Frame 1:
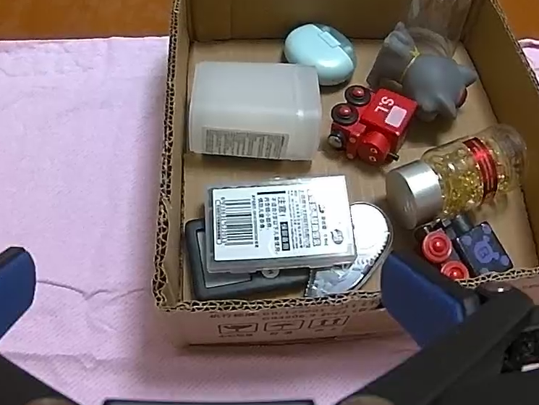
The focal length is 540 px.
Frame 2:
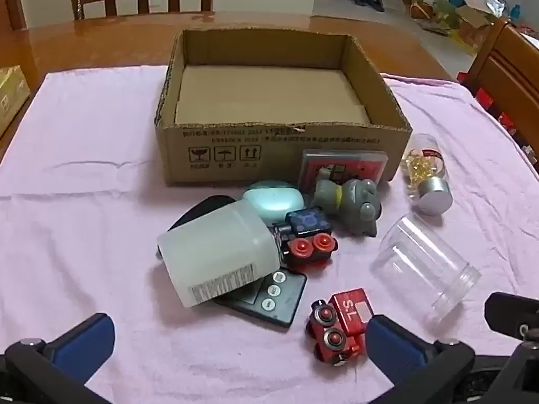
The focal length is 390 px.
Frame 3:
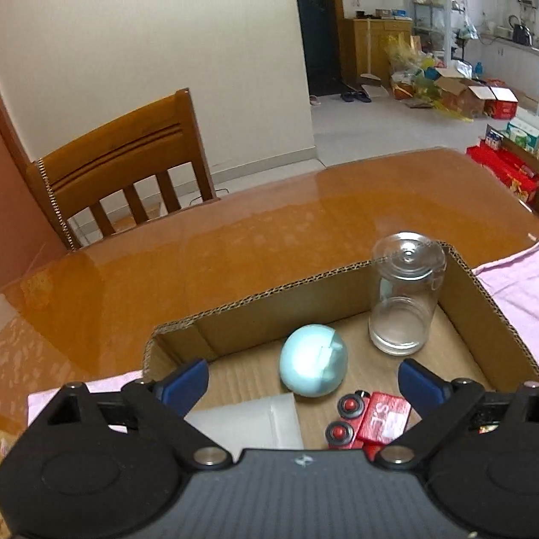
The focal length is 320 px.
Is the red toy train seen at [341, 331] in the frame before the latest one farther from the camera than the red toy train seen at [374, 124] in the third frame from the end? No.
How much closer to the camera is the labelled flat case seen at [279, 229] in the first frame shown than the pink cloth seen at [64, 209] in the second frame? 0.058 meters.
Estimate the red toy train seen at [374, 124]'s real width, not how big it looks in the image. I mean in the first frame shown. 0.052 meters.
